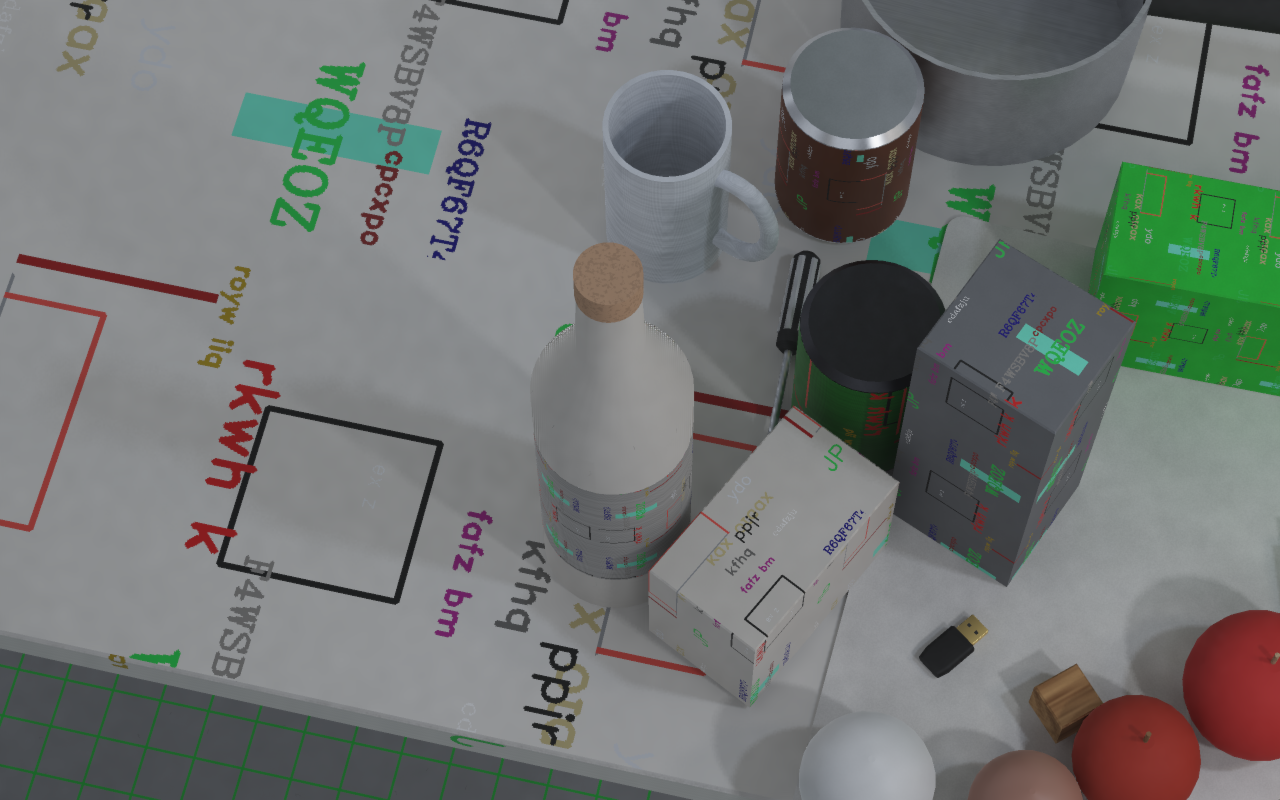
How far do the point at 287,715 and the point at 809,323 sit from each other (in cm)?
110.1

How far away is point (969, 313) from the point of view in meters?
1.29

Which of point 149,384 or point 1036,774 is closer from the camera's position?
point 1036,774

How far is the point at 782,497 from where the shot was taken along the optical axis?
1.37m

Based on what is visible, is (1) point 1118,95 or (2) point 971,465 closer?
(2) point 971,465

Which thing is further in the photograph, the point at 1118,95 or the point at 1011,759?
the point at 1118,95

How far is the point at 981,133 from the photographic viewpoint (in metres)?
1.51

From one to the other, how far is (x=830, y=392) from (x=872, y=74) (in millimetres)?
177

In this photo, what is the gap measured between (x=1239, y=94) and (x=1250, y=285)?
0.662 feet

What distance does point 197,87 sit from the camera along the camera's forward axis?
157.0 centimetres

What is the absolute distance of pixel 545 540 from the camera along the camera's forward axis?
4.677 ft

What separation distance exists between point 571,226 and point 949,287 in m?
0.21

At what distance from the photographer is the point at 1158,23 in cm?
158.4

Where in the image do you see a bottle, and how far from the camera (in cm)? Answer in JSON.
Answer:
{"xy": [611, 435], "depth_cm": 125.6}

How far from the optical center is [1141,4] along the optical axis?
1528mm

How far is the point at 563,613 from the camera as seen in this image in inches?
56.50

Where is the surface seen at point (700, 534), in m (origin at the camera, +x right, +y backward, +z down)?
(0.030, -1.360, 0.066)

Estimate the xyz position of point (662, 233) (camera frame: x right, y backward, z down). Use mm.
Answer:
(12, -1463, -88)
